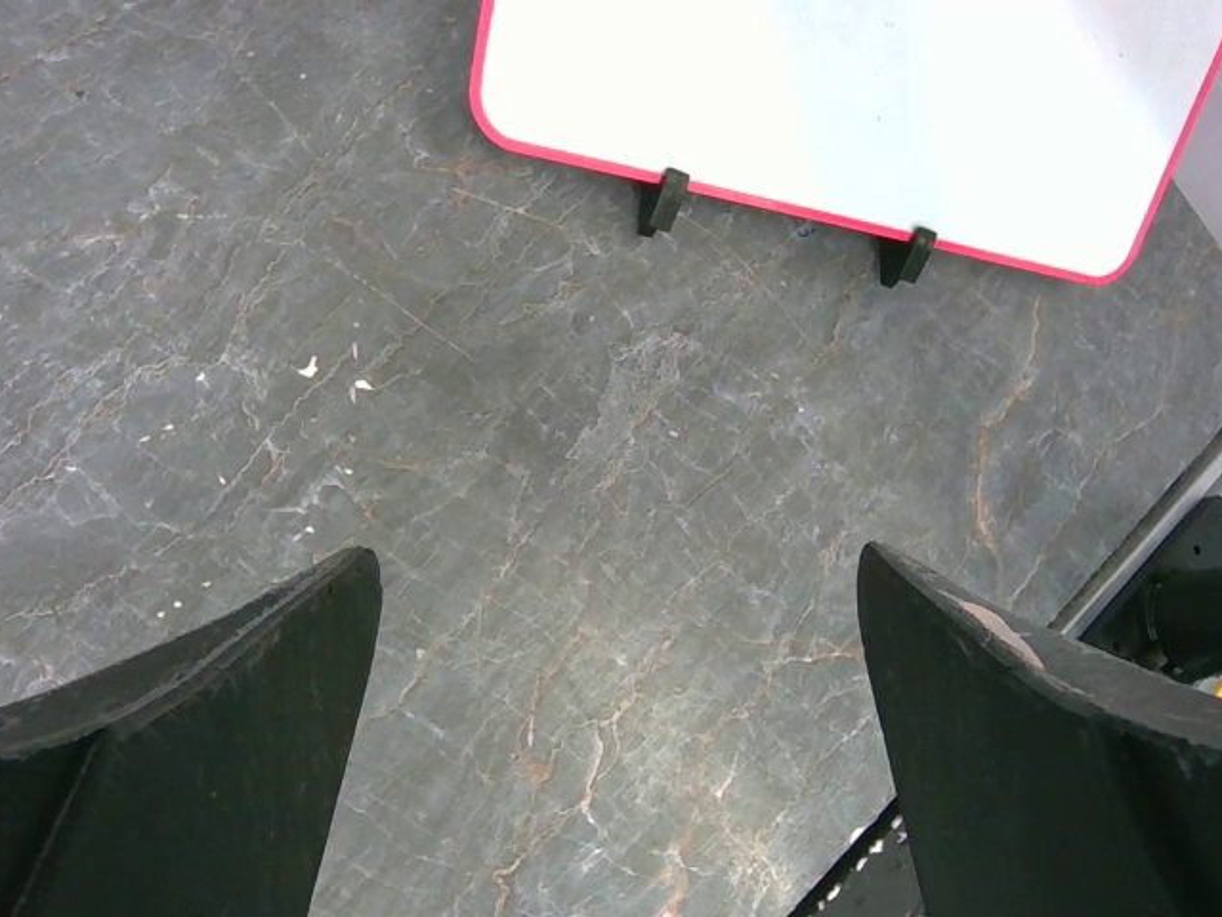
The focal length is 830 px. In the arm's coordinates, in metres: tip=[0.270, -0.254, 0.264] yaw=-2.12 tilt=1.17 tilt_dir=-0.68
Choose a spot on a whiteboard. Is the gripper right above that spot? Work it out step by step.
Whiteboard: pixel (980, 119)
Spot straight below the gripper: (455, 639)
Error right in the picture: about 0.266 m
Error up in the picture: about 0.282 m
Picture right, in the arm's axes = (cos(yaw), sin(yaw)) = (cos(-2.12), sin(-2.12)) = (-0.522, -0.853)
Picture up, in the arm's axes = (-sin(yaw), cos(yaw)) = (0.853, -0.522)
Move = error right * picture right + error up * picture up = 0.266 * (-0.522, -0.853) + 0.282 * (0.853, -0.522) = (0.102, -0.374) m
Target = tip + move = (0.270, -0.254) + (0.102, -0.374) = (0.372, -0.628) m
Length of the move = sqrt(0.102^2 + (-0.374)^2) = 0.388 m
Lined up (within 0.02 m)? 0.388 >= 0.02, so no
